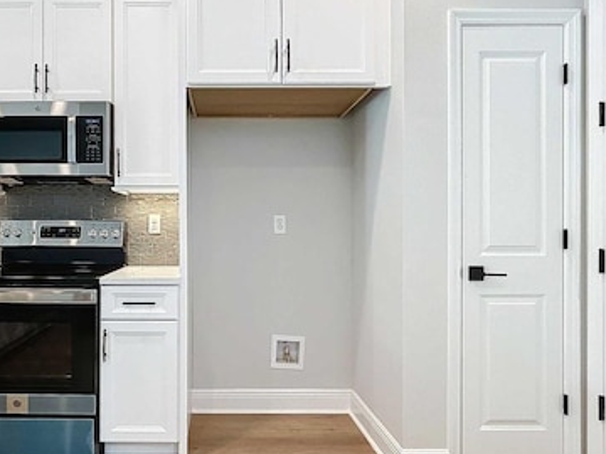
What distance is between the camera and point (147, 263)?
359cm

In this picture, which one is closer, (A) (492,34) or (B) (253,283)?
(A) (492,34)

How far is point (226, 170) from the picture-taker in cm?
378

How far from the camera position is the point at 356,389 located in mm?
3765

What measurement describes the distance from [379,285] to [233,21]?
58.6 inches

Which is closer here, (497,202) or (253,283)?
(497,202)

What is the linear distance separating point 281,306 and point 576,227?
169 centimetres

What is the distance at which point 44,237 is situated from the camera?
3443mm

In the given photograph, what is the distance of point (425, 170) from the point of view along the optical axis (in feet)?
9.46

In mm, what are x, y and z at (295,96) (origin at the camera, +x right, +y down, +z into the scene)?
(-48, -670, 3230)

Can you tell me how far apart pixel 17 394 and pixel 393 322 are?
1.81 meters

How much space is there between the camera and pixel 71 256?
347 cm

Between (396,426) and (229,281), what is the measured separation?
1.36m

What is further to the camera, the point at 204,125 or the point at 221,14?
the point at 204,125

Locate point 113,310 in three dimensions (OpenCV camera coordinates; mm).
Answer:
(-909, 400, 2894)

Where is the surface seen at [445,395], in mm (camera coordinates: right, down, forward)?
(625, 759, 2886)

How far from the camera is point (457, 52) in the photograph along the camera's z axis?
2.90 m

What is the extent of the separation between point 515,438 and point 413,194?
3.91ft

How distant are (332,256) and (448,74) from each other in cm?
138

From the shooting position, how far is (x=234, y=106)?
346 centimetres

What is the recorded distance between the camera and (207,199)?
377cm
